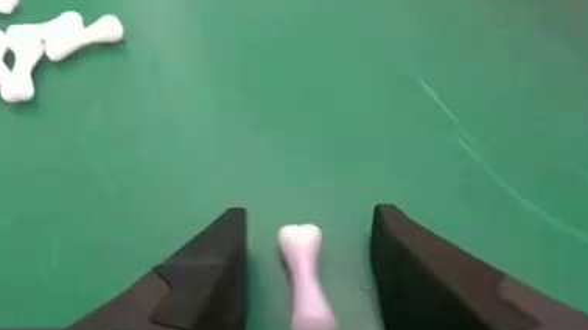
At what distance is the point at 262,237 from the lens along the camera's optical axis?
0.102m

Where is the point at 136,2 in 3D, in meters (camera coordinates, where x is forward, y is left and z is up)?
(0.135, 0.044, 0.045)

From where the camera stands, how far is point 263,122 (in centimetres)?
11.7

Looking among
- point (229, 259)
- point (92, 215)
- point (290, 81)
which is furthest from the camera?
point (290, 81)

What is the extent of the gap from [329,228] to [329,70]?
4.2 centimetres

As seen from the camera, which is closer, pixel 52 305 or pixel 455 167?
pixel 52 305

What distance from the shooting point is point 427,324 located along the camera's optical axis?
0.077 meters

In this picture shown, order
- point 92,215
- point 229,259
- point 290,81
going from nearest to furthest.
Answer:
point 229,259, point 92,215, point 290,81

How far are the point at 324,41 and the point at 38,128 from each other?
0.241 feet

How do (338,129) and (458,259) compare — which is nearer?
(458,259)

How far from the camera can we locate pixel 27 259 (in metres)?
0.096

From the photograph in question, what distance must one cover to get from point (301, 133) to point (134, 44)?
50 mm

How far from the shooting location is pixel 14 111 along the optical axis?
11.4cm

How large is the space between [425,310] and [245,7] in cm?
9.4

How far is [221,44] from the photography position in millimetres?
129

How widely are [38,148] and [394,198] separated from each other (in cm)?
7.9

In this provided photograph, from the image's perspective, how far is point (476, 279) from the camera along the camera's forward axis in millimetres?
74

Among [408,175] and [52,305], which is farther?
[408,175]

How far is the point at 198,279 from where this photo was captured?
0.234ft

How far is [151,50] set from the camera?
0.413 feet

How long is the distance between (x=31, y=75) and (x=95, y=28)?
20 millimetres

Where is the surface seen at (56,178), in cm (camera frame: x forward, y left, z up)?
(10.5, 5.1, -0.3)

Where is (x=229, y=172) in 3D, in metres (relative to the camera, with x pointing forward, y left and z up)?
(0.110, 0.014, -0.001)
